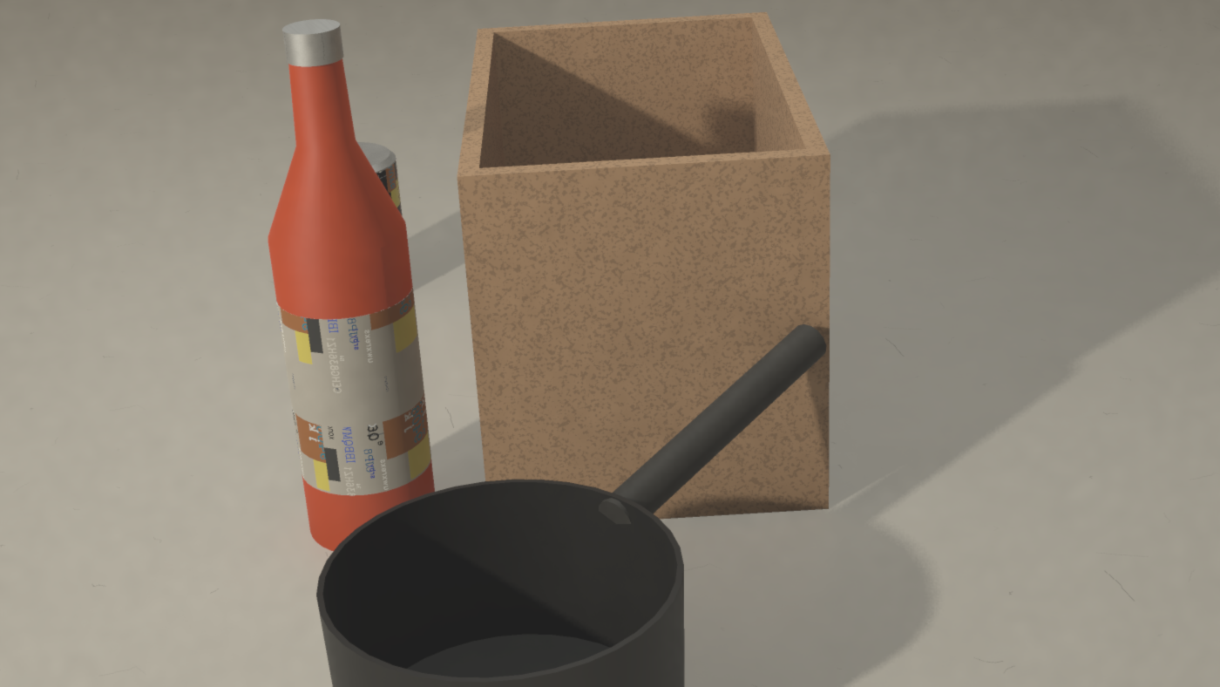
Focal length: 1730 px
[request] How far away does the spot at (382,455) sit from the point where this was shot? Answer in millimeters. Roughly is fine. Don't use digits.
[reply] Nine hundred seventy-five millimetres
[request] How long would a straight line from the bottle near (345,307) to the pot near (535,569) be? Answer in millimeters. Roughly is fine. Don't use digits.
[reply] One hundred seventy-six millimetres
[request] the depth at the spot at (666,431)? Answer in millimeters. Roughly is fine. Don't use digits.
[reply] Nine hundred ninety-four millimetres
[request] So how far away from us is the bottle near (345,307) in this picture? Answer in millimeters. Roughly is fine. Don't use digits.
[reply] Nine hundred thirty-three millimetres
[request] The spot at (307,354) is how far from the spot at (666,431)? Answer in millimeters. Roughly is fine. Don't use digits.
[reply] Two hundred eight millimetres
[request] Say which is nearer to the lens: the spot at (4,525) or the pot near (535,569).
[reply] The pot near (535,569)
